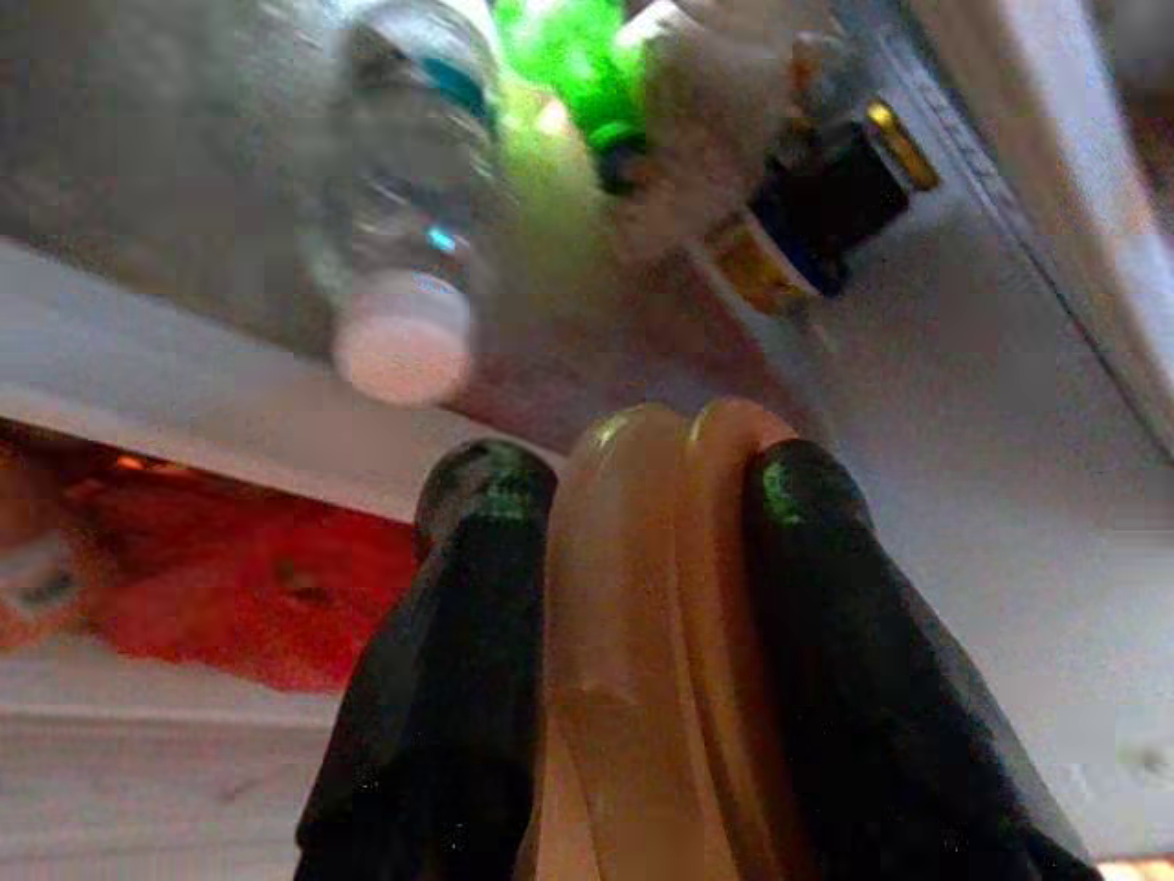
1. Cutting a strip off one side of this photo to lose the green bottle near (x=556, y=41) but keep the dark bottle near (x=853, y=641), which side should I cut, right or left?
left
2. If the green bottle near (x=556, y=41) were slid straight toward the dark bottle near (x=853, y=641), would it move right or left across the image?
right
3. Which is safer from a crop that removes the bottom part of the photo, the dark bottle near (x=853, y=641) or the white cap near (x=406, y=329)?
the white cap
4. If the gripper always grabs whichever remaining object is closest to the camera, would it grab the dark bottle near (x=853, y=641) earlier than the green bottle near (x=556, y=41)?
yes
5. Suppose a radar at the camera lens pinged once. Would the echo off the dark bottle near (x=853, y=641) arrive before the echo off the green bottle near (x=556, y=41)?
yes
